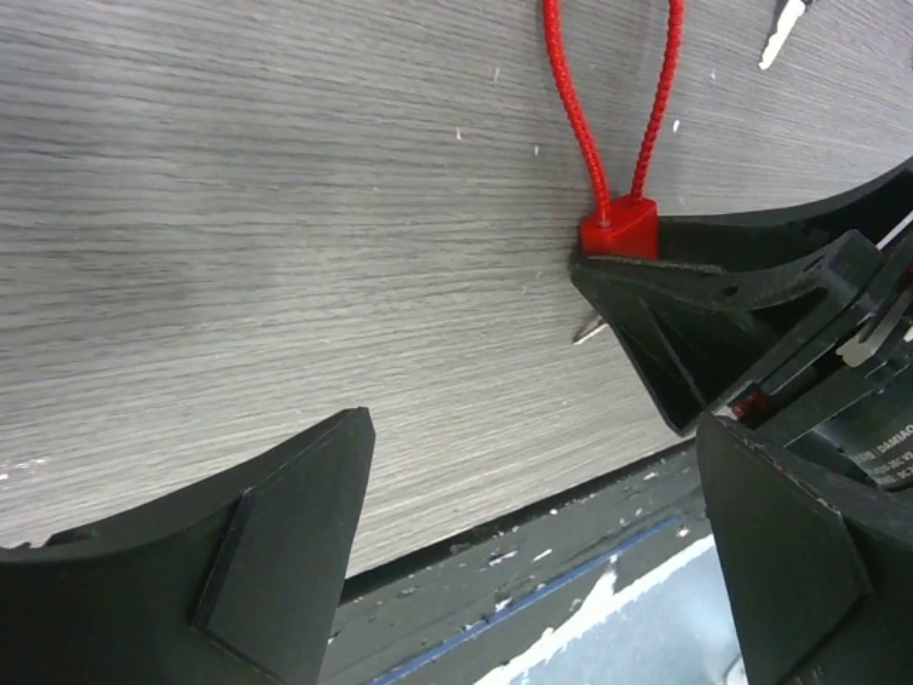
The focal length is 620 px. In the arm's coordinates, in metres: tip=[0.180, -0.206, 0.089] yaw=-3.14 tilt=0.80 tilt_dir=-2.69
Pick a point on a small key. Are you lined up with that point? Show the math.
Small key: pixel (772, 43)
Spot straight below the gripper: (363, 305)
Offset right in the image: about 0.219 m
Offset up in the image: about 0.065 m
Image right, in the arm's axes = (cos(yaw), sin(yaw)) = (cos(-3.14), sin(-3.14)) = (-1.000, -0.002)
Image up, in the arm's axes = (-sin(yaw), cos(yaw)) = (0.002, -1.000)
Move = offset right * image right + offset up * image up = 0.219 * (-1.000, -0.002) + 0.065 * (0.002, -1.000) = (-0.219, -0.065) m
New position = tip + move = (0.180, -0.206) + (-0.219, -0.065) = (-0.039, -0.271) m
Length of the move = sqrt((-0.219)^2 + (-0.065)^2) = 0.228 m
Lined up (within 0.02 m)? 0.228 >= 0.02, so no
